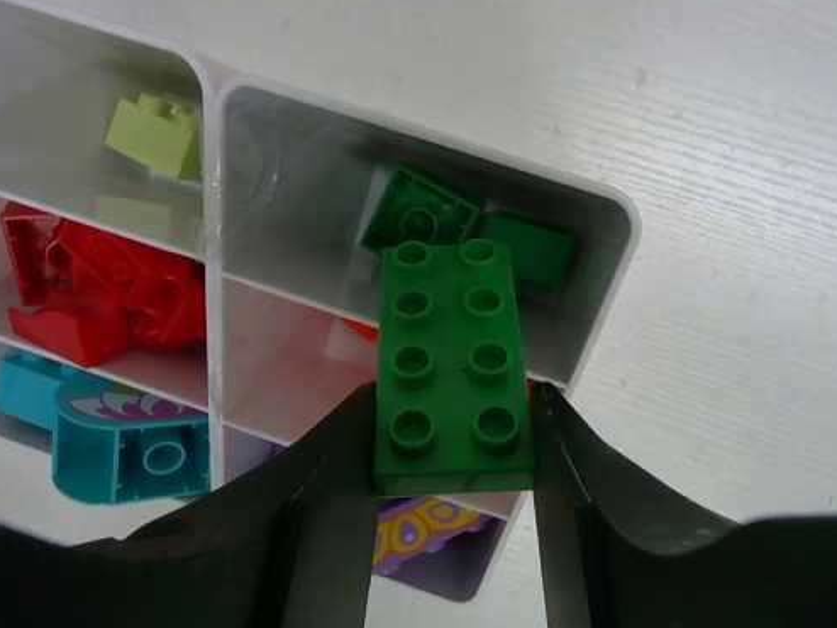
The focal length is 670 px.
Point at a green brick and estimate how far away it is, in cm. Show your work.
Position in the image: (454, 425)
Edges: (379, 370), (522, 363)
Size in pixels = √((522 - 379)² + (370 - 363)²) = 143 px
Real size ≈ 3.1 cm
Distance from the camera = focal length × real size / size in pixels = 670 × 3.1 / 143 = 14.5 cm
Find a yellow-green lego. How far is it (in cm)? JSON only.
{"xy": [153, 129], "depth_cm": 25.0}
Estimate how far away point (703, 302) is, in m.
0.270
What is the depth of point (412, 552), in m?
0.211
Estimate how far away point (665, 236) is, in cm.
26.8
